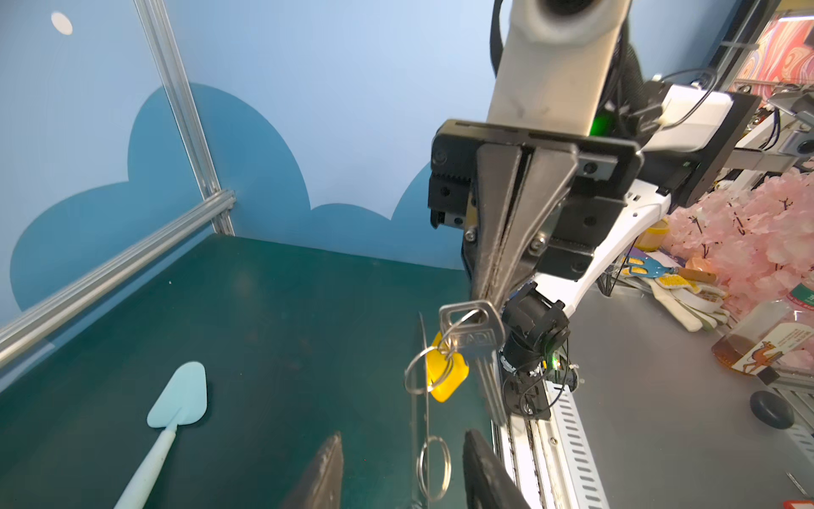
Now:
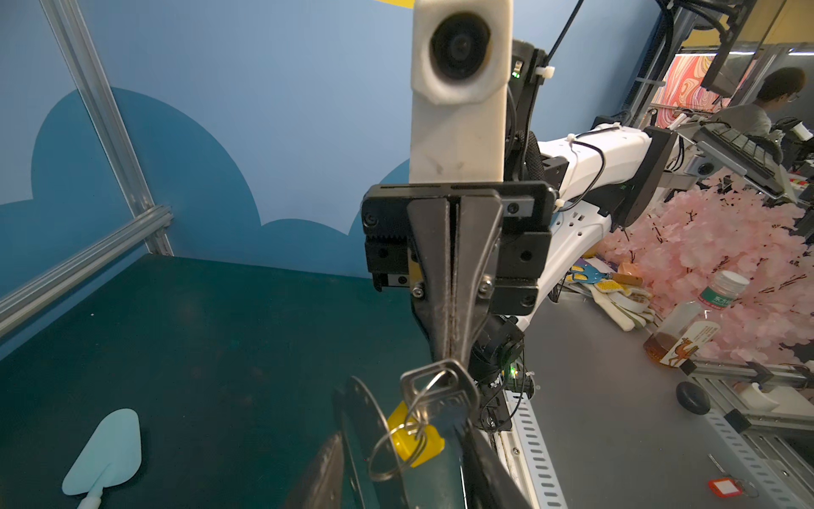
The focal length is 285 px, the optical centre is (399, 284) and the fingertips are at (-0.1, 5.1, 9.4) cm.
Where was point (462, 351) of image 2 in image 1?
[497, 297]
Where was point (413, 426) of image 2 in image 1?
[444, 349]
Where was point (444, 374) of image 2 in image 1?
[477, 312]
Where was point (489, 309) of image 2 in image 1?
[536, 267]
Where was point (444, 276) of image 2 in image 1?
[497, 227]
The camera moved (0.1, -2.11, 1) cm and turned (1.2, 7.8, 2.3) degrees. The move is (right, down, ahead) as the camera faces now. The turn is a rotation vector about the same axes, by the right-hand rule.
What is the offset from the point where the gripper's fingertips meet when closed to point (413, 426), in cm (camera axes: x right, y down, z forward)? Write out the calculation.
Match in image 1: (444, 349)
Lens distortion: small
Corrected for the turn = (444, 349) rotated by (-1.2, -7.8, -2.3) degrees = (408, 353)
Parallax in y = 353 − 426 = -73 px
Pixels from centre = 353 − 284 = 69 px
Depth = (focal length × move down − pixels from centre × move ahead) / parallax = (285 × (-2.11) − 69 × 1) / (-73) = (-601.35 − 69) / (-73) = -670.35 / (-73) = 9.2 cm
Right of the camera ≈ 0.5 cm
Down from the camera ≈ 4.2 cm
Offset = (right, down, depth) − fingertips = (0.5, 4.2, 9.2) − (-0.1, 5.1, 9.4) = (0.6, -0.9, -0.2) cm
If I closed now, would that point be between the fingertips? yes
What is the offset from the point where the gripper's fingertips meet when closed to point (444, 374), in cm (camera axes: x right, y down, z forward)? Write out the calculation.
Match in image 1: (477, 312)
Lens distortion: small
Corrected for the turn = (477, 312) rotated by (-1.2, -7.8, -2.3) degrees = (438, 315)
Parallax in y = 315 − 374 = -59 px
Pixels from centre = 315 − 284 = 31 px
Depth = (focal length × move down − pixels from centre × move ahead) / parallax = (285 × (-2.11) − 31 × 1) / (-59) = (-601.35 − 31) / (-59) = -632.35 / (-59) = 10.7 cm
Right of the camera ≈ 1.7 cm
Down from the camera ≈ 3.1 cm
Offset = (right, down, depth) − fingertips = (1.7, 3.1, 10.7) − (-0.1, 5.1, 9.4) = (1.8, -2.0, 1.3) cm
If I closed now, would that point be between the fingertips? no
